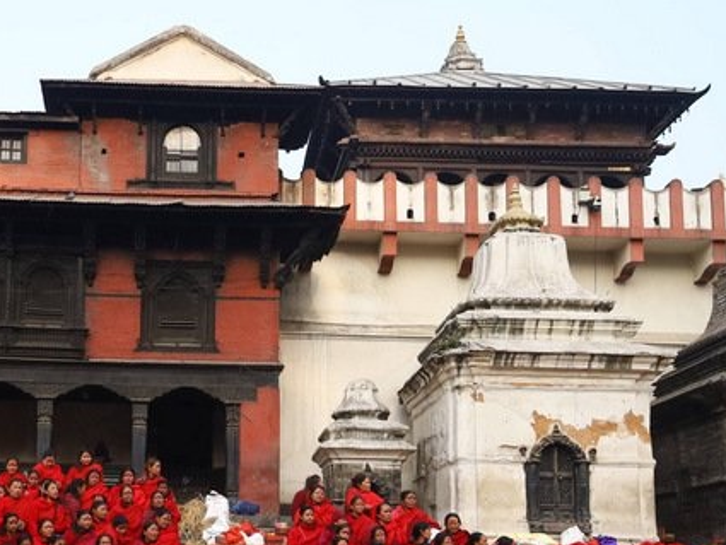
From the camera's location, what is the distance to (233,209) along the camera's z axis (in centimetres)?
1914

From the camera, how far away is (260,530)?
15.2m

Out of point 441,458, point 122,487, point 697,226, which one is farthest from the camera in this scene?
point 697,226

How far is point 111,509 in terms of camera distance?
11.5 meters

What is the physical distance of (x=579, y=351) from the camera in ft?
50.4

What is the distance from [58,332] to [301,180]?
642 centimetres

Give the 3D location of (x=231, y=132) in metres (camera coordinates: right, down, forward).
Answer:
(-2.70, -2.79, 21.44)

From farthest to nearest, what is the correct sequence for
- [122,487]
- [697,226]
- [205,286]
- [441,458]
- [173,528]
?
[697,226] > [205,286] > [441,458] > [122,487] > [173,528]

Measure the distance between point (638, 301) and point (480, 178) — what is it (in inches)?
177

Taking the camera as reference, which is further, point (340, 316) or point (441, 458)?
point (340, 316)

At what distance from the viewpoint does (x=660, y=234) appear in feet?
79.1

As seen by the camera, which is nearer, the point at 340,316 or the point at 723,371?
the point at 723,371

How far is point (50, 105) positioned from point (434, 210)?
838cm

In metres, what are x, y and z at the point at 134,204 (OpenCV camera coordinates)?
(-4.13, -1.23, 18.75)

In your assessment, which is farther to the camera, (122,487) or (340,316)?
(340,316)

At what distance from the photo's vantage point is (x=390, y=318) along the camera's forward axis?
23249 millimetres

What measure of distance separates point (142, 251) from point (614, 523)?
975 cm

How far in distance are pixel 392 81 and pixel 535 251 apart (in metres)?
10.4

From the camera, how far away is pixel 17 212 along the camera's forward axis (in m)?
18.7

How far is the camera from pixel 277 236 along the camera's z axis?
20127 millimetres

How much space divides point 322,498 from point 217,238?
818 cm

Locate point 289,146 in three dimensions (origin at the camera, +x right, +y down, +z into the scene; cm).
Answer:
(-173, -280, 2415)

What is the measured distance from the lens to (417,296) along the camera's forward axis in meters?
23.6
